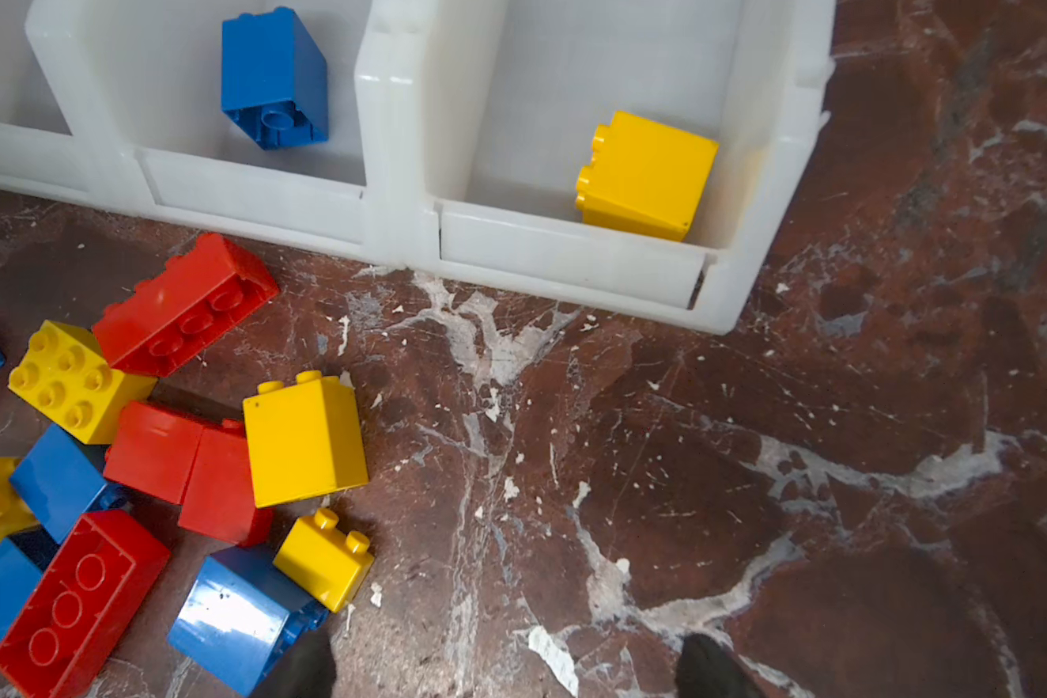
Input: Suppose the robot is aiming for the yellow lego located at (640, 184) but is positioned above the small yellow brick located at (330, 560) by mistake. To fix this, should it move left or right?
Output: right
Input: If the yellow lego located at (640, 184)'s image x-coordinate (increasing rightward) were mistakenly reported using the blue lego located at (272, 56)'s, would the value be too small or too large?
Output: too small
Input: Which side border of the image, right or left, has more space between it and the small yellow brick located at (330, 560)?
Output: right
